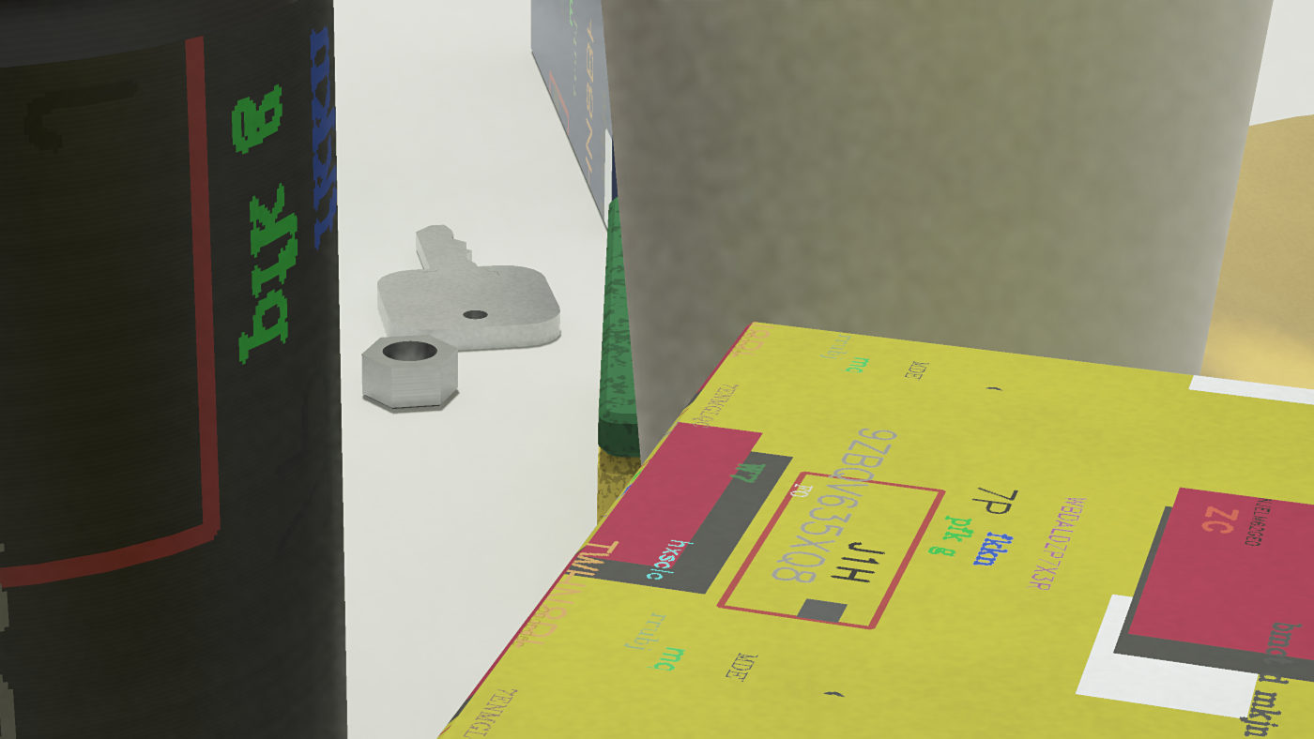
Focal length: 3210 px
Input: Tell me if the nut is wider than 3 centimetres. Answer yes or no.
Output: No.
